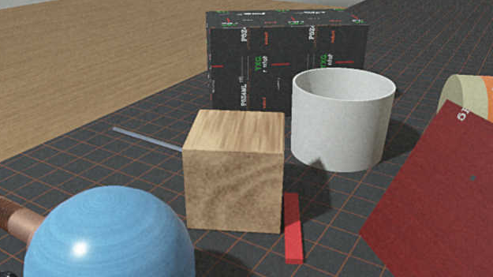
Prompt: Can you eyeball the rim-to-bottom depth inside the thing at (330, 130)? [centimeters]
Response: 4.9 centimetres

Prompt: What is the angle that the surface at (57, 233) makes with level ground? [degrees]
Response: 37°

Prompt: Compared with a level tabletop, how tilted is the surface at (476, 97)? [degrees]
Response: 38°

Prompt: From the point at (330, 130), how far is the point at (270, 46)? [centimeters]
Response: 10.7 centimetres

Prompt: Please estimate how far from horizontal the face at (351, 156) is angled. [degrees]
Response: 88°

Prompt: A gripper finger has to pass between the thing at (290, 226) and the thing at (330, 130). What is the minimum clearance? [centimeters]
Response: 4.3 centimetres

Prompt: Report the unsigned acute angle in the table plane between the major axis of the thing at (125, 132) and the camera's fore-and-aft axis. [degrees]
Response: 59°

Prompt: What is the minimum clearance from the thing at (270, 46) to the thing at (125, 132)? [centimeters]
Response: 6.0 centimetres

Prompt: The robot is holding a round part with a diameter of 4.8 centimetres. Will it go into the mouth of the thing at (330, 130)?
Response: yes

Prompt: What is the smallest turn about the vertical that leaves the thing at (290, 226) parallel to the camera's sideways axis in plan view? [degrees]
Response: 87°

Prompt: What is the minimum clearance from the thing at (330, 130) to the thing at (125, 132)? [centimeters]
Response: 7.6 centimetres

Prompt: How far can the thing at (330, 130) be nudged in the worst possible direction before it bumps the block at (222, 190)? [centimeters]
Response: 3.5 centimetres

